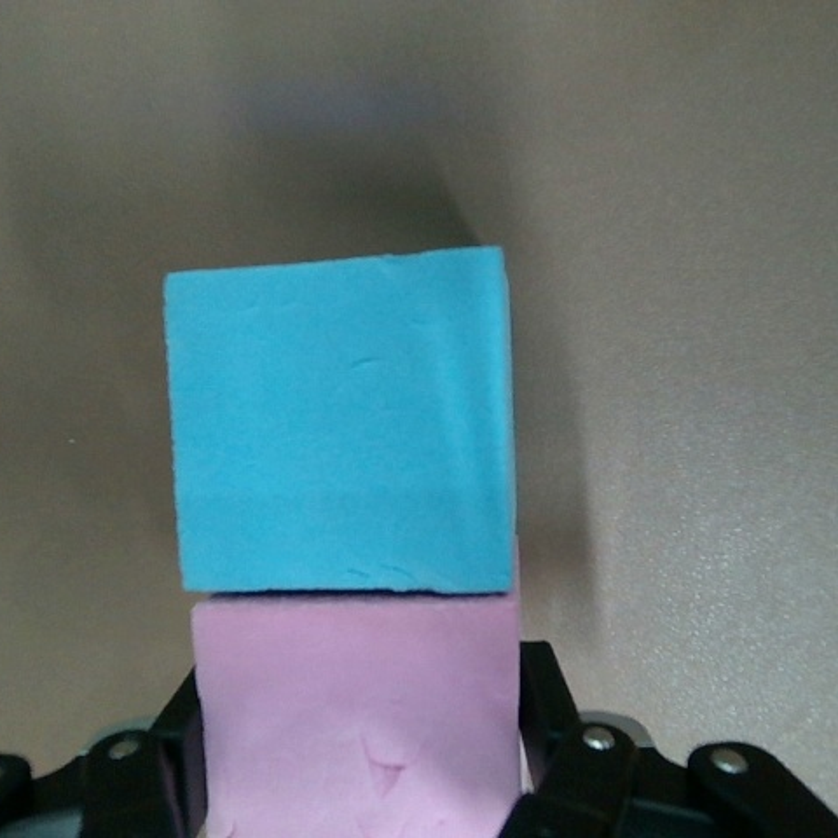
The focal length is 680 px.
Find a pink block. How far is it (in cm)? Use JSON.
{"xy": [360, 714], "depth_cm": 12.0}
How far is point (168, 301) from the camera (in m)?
0.119
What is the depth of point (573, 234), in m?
0.167
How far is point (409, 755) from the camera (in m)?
0.119
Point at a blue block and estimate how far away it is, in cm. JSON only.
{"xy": [341, 388], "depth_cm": 11.6}
